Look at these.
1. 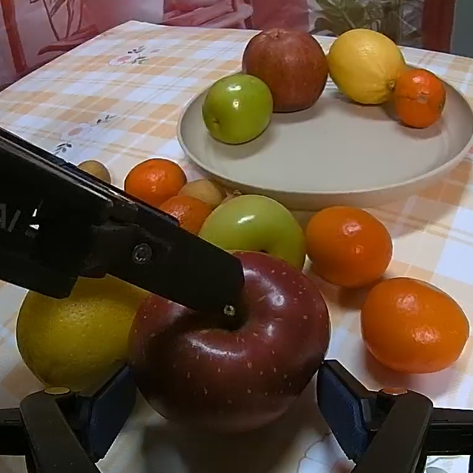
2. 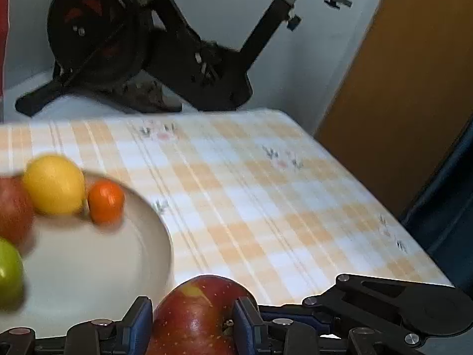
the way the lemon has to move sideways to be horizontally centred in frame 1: left.
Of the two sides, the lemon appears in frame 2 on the left.
